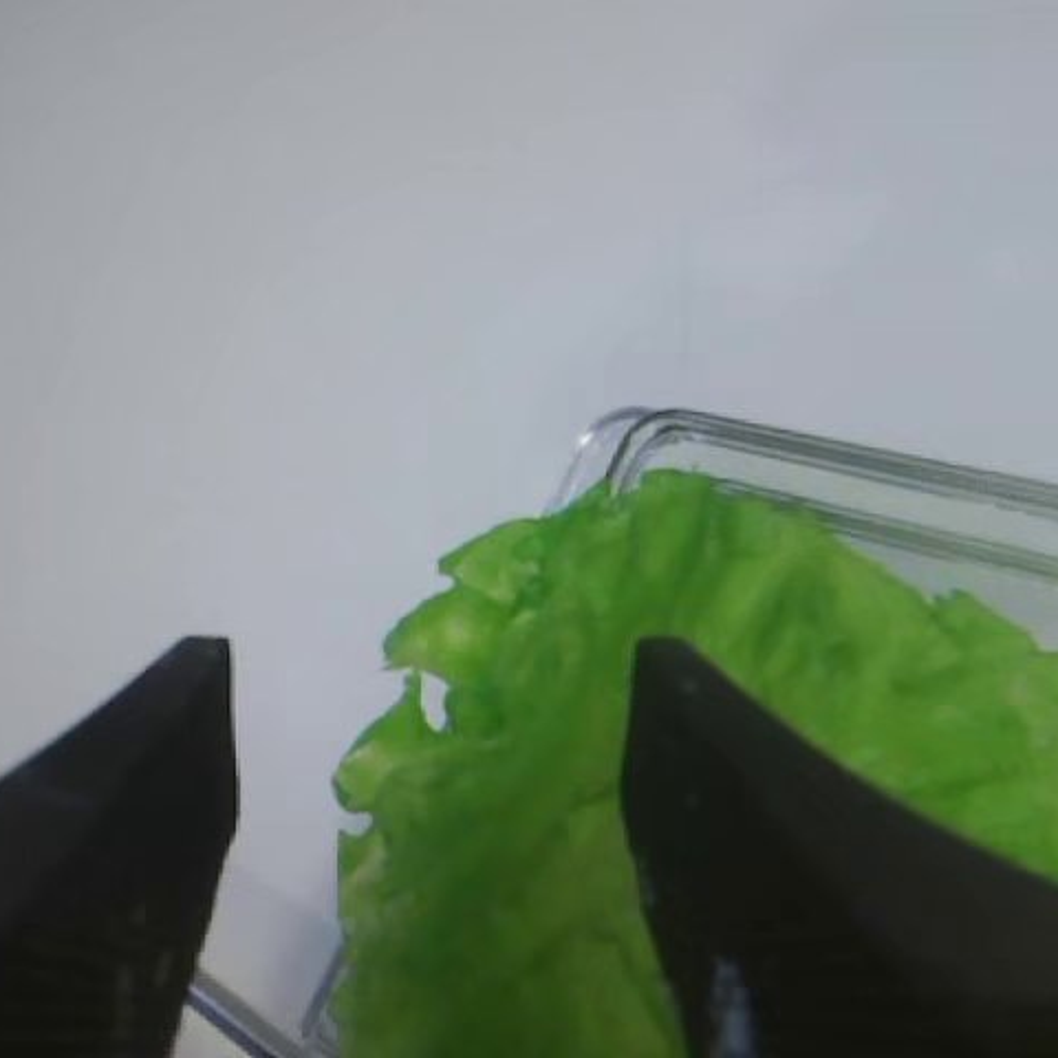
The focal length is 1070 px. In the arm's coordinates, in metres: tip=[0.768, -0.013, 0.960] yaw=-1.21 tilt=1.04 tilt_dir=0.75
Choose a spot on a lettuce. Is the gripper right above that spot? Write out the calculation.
Lettuce: at (488, 898)
Spot straight below the gripper: (754, 892)
Gap right in the picture ≈ -0.015 m
Gap up in the picture ≈ -0.011 m
Picture right, in the arm's axes = (cos(yaw), sin(yaw)) = (cos(-1.21), sin(-1.21)) = (0.353, -0.936)
Picture up, in the arm's axes = (-sin(yaw), cos(yaw)) = (0.936, 0.353)
Move = gap right × picture right + gap up × picture up = -0.015 × (0.353, -0.936) + (-0.011) × (0.936, 0.353) = (-0.016, 0.010) m
Target = tip + move = (0.768, -0.013) + (-0.016, 0.010) = (0.752, -0.003) m
Distance to move = √((-0.016)² + 0.010²) = 0.019 m
Lined up (within 0.02 m)? 0.019 < 0.02, so yes
